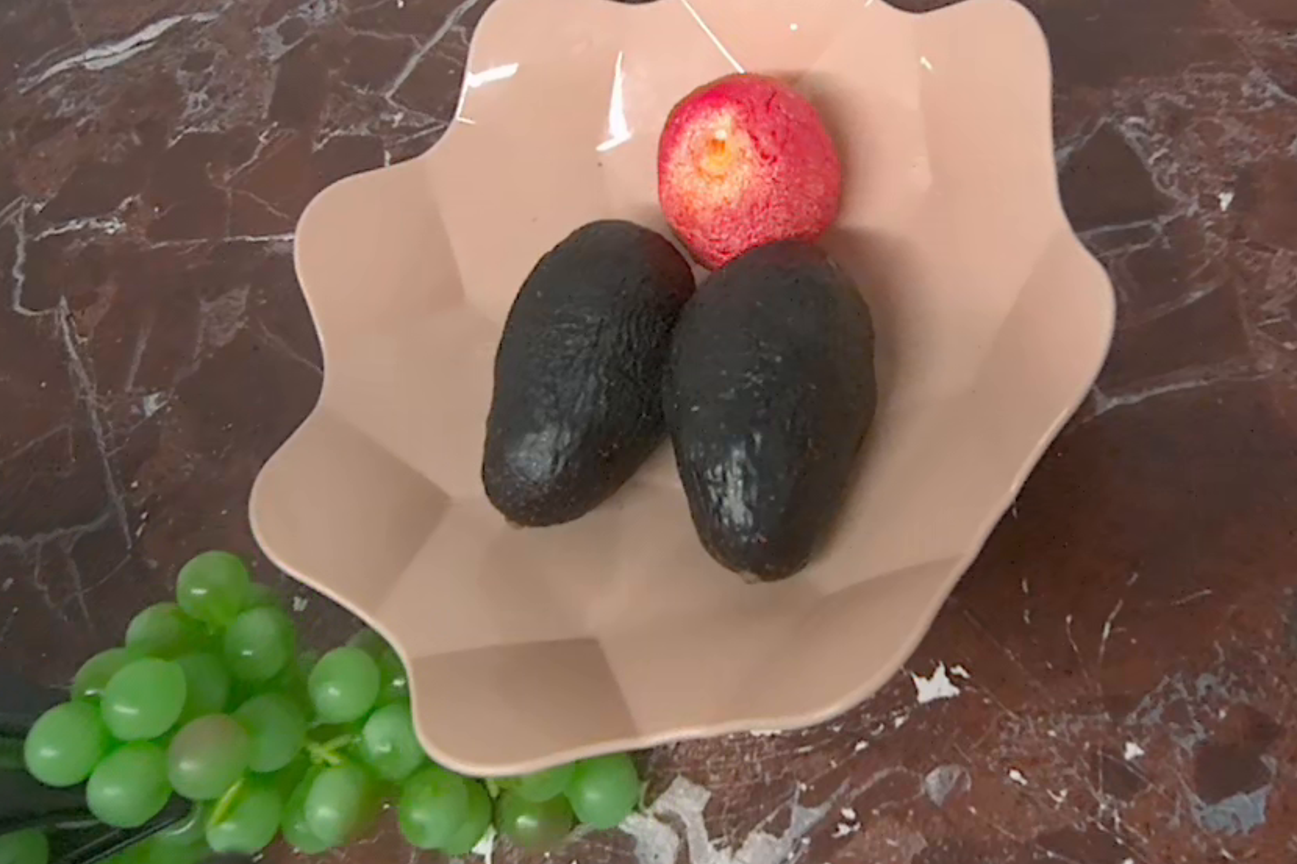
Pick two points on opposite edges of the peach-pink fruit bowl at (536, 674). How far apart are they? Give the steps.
Physical size ≈ 24.0 cm
Edges: (267, 462), (1080, 239)
Apparent size = sqrt((1080 - 267)^2 + (462 - 239)^2) = 843 px
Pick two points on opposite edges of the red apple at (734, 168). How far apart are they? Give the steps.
Physical size ≈ 5.6 cm
Edges: (657, 190), (833, 142)
Apparent size = sqrt((833 - 657)^2 + (190 - 142)^2) = 182 px
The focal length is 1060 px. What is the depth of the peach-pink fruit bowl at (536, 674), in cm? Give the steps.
Depth = focal length * physical size / apparent size = 1060 * 24.0 / 843 = 30.2 cm
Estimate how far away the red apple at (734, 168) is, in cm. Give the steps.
Depth = focal length * physical size / apparent size = 1060 * 5.6 / 182 = 32.6 cm
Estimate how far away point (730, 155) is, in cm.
31.5
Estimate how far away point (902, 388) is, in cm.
31.7
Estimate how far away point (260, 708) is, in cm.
27.8
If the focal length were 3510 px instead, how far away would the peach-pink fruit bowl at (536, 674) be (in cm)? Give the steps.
Depth = focal length * physical size / apparent size = 3510 * 24.0 / 843 = 99.9 cm
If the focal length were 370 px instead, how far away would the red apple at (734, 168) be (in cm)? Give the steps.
Depth = focal length * physical size / apparent size = 370 * 5.6 / 182 = 11.4 cm
